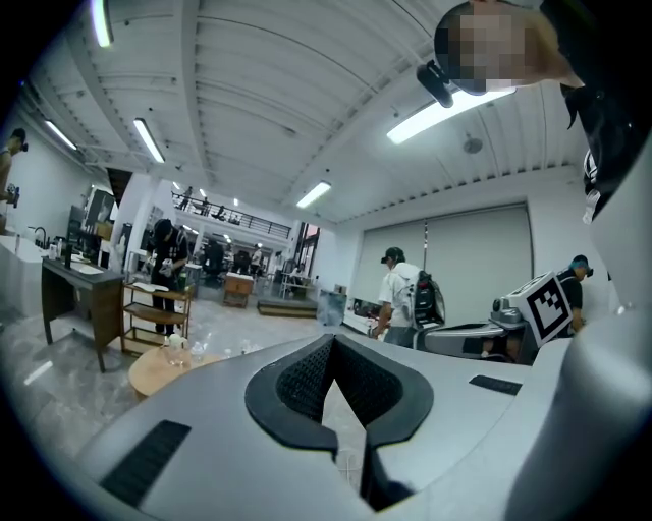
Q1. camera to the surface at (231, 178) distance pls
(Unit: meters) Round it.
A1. That's 2.87 meters.

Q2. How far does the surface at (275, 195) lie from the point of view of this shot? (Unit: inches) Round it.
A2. Roughly 139 inches.

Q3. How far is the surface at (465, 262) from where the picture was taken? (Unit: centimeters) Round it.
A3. It's roughly 196 centimeters from the lens.

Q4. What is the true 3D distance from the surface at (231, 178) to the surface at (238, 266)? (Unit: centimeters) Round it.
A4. About 234 centimeters.

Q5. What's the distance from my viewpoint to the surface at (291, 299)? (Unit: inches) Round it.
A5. It's 176 inches away.

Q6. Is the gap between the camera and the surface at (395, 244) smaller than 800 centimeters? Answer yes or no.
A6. yes

